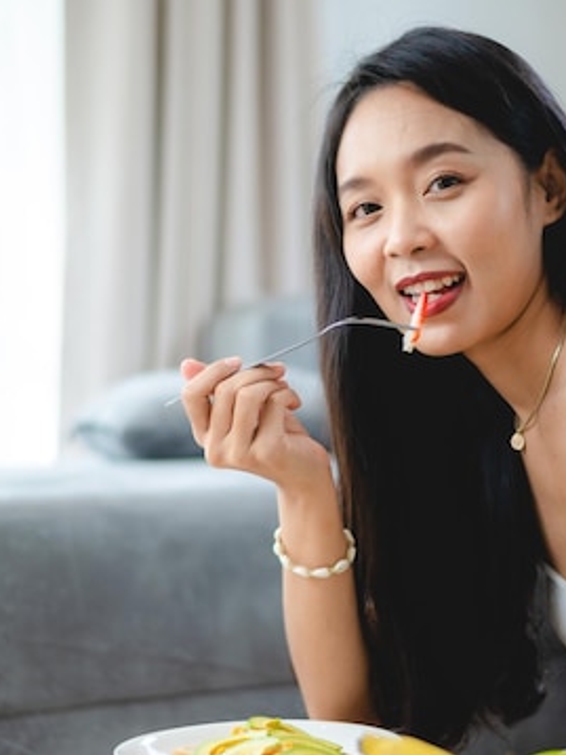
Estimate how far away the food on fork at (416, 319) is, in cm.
128.2
